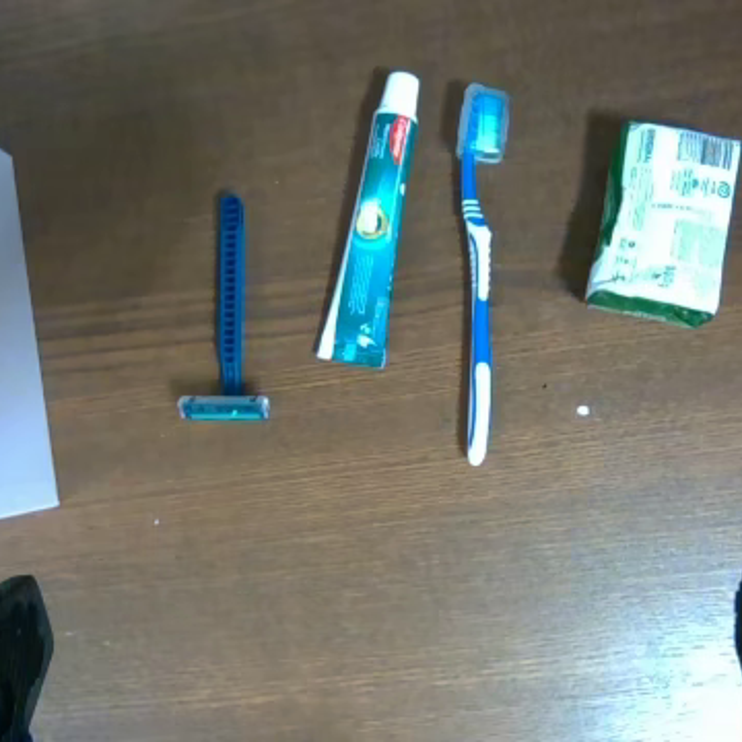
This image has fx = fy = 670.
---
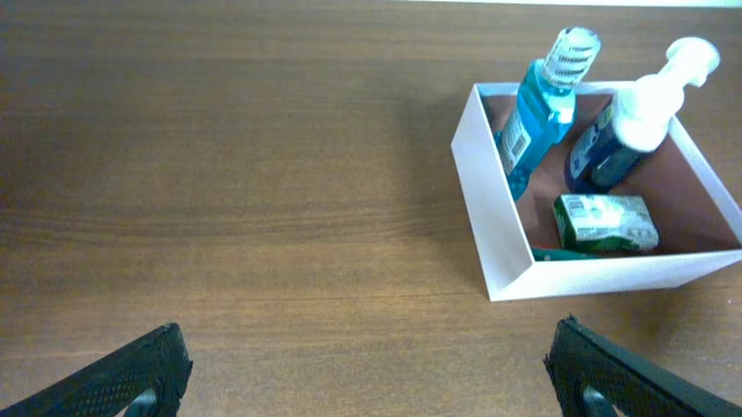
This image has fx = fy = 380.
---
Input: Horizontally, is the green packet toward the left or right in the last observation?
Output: right
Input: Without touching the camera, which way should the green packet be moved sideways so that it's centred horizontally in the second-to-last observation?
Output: left
